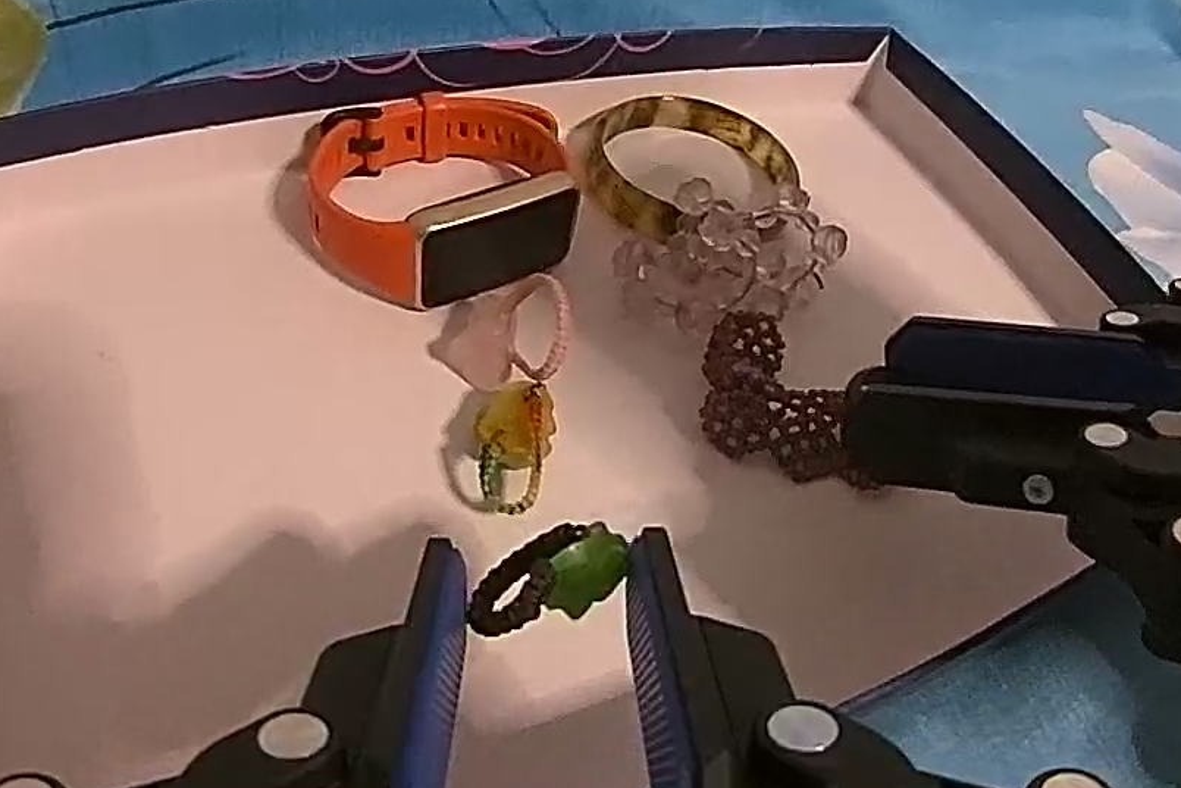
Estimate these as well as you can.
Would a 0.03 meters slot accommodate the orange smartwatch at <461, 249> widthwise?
No
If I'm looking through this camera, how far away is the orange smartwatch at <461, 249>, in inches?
7.7
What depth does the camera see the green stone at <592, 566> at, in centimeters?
12.4
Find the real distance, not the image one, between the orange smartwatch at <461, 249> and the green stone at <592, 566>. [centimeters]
9.1
